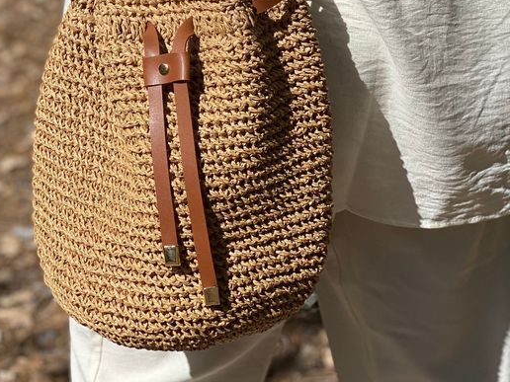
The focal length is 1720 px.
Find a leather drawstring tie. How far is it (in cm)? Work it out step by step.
Pixel: (188, 145)
Opposite edges: (188, 21), (206, 302)
Size in pixels = sqrt((206 - 188)^2 + (302 - 21)^2) = 282 px
True size ≈ 19.4 cm
Distance from the camera = focal length * true size / size in pixels = 1720 * 19.4 / 282 = 118.3 cm
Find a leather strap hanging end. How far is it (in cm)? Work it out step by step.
Pixel: (194, 177)
Opposite edges: (184, 21), (210, 305)
Size in pixels = sqrt((210 - 184)^2 + (305 - 21)^2) = 285 px
True size ≈ 19.6 cm
Distance from the camera = focal length * true size / size in pixels = 1720 * 19.6 / 285 = 118.3 cm
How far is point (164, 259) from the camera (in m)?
1.200
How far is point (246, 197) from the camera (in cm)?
119.9
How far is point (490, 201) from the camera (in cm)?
126.0
